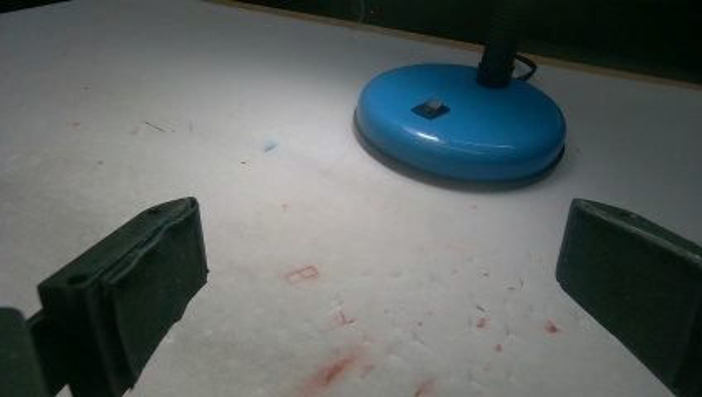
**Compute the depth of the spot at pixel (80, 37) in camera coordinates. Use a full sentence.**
In camera coordinates, the spot at pixel (80, 37) has a depth of 37.9 centimeters.

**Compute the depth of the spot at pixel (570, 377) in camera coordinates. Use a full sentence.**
In camera coordinates, the spot at pixel (570, 377) has a depth of 12.5 centimeters.

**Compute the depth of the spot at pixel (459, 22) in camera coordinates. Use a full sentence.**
In camera coordinates, the spot at pixel (459, 22) has a depth of 46.8 centimeters.

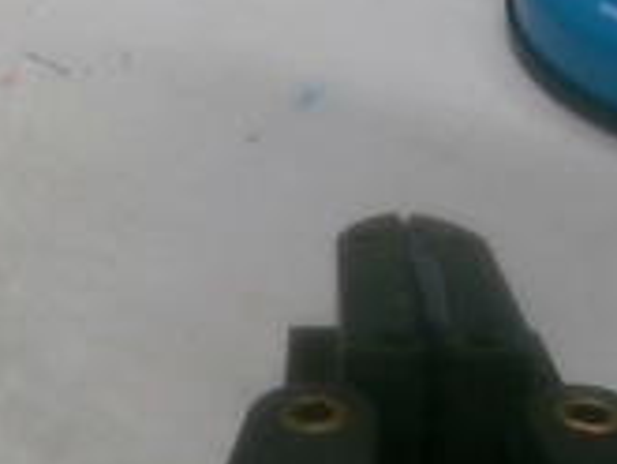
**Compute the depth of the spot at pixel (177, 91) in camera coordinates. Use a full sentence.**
In camera coordinates, the spot at pixel (177, 91) has a depth of 23.4 centimeters.

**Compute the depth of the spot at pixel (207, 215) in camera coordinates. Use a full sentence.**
In camera coordinates, the spot at pixel (207, 215) has a depth of 19.4 centimeters.

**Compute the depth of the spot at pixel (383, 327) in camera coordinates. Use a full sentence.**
In camera coordinates, the spot at pixel (383, 327) has a depth of 8.1 centimeters.

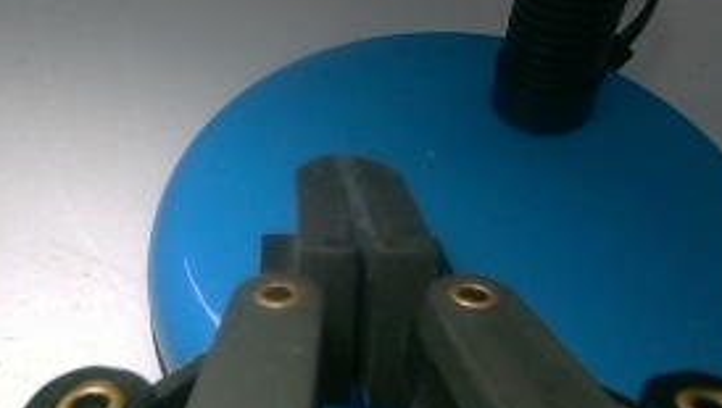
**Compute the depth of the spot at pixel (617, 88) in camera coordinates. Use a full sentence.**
In camera coordinates, the spot at pixel (617, 88) has a depth of 15.4 centimeters.

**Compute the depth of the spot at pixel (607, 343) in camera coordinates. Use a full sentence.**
In camera coordinates, the spot at pixel (607, 343) has a depth of 11.0 centimeters.

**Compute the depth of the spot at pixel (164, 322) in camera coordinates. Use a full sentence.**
In camera coordinates, the spot at pixel (164, 322) has a depth of 11.8 centimeters.

